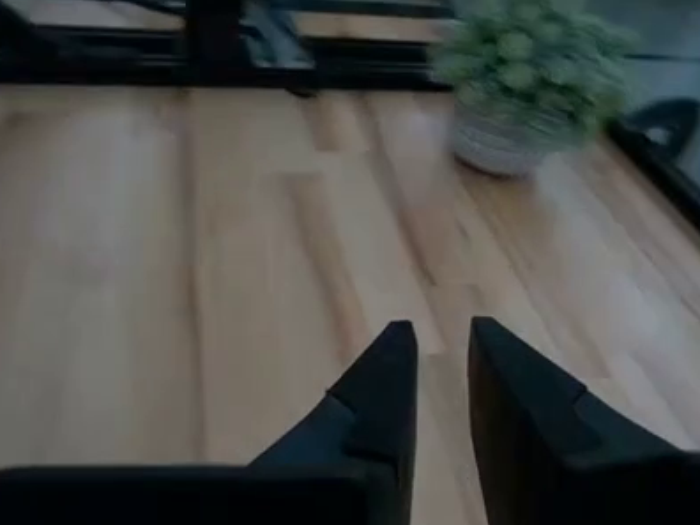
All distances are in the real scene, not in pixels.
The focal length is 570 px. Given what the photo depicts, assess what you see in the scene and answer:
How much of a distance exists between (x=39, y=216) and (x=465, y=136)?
11.92 inches

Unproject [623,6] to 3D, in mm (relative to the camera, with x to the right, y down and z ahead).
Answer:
(1731, -1623, 3518)

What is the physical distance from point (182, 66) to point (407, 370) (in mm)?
471

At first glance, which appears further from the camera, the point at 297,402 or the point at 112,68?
the point at 112,68

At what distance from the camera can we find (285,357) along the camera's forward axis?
1.028 ft

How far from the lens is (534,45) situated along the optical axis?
381 millimetres

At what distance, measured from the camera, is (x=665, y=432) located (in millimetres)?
308

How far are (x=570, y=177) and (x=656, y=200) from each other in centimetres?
7.5

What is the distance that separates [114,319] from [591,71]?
33.7 centimetres

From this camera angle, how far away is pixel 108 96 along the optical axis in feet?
1.56

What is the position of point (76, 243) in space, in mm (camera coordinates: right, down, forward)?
(-164, -12, 353)

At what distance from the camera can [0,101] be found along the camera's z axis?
451mm

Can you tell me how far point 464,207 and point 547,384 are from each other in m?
0.36

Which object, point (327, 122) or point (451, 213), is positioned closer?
point (451, 213)

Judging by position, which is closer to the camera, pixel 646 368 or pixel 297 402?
pixel 297 402

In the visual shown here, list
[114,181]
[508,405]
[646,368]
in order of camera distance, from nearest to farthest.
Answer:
[508,405] < [646,368] < [114,181]

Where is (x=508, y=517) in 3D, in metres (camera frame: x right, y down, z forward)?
(0.021, 0.034, 0.078)

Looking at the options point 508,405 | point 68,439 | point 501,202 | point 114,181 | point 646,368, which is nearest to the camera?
point 508,405

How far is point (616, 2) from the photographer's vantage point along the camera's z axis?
11.581 feet

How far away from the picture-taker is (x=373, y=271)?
1.212 ft

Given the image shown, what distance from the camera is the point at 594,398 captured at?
0.07m

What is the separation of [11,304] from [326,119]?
283 millimetres

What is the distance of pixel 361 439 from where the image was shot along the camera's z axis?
0.209 ft
